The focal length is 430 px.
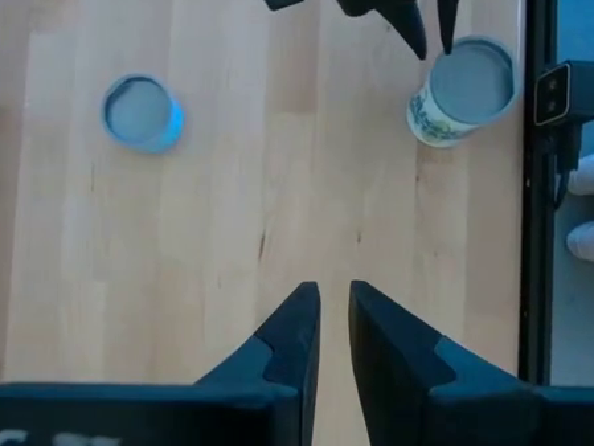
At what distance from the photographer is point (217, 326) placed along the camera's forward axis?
395 mm

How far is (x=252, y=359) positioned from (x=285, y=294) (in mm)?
333

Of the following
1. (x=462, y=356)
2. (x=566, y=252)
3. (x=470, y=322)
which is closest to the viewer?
(x=462, y=356)

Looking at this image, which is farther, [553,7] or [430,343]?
[553,7]

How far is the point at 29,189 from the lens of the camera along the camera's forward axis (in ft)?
1.334

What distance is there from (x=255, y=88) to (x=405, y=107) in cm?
14.1

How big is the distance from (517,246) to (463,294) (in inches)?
2.60

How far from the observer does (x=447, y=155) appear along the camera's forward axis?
0.398 meters

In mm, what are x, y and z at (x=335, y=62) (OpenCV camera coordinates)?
(36, -151, 405)

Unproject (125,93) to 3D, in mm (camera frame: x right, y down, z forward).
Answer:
(-155, -117, 382)

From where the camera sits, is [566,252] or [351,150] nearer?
[351,150]

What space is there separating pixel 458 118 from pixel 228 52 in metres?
0.223

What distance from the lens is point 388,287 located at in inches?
15.44

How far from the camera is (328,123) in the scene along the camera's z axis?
402 mm

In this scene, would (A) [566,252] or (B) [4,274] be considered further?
(A) [566,252]

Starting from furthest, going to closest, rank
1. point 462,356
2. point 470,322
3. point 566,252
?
1. point 566,252
2. point 470,322
3. point 462,356

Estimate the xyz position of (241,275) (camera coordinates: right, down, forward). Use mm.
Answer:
(-52, 49, 397)

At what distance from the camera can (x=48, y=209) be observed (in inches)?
15.95

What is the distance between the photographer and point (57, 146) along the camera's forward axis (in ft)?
1.339

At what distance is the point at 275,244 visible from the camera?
397 mm

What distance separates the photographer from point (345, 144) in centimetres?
40.1

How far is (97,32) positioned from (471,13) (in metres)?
0.360

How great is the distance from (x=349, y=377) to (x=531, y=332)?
0.546 feet
